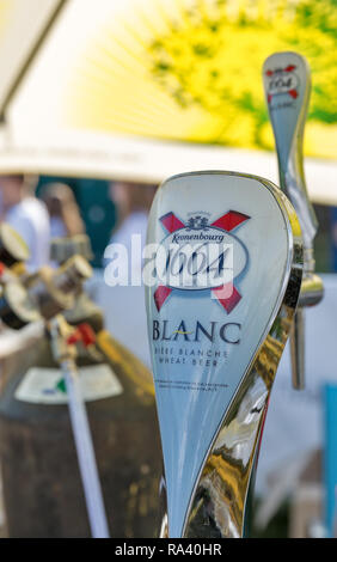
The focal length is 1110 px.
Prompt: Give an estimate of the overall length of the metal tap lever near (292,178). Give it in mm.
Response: 290

